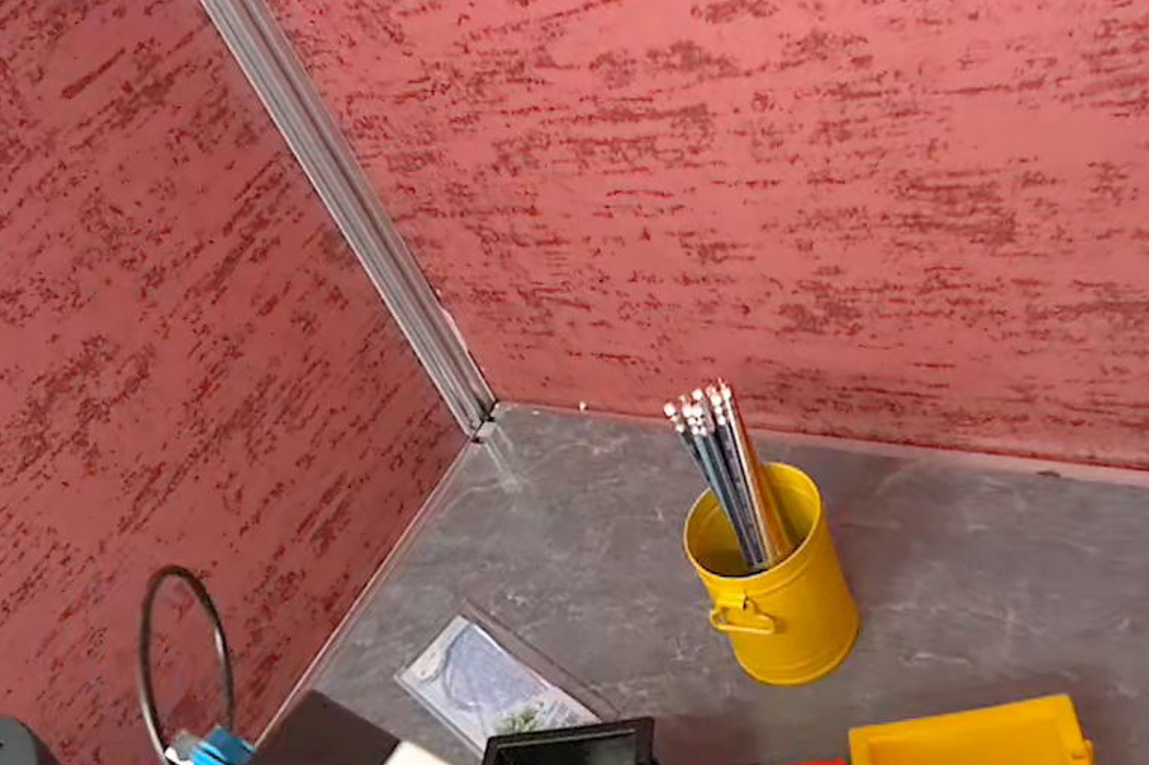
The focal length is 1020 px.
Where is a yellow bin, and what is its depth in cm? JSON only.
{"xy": [782, 610], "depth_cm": 65.9}
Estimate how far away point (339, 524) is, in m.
1.004
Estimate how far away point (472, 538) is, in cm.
95.4
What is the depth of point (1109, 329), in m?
0.665
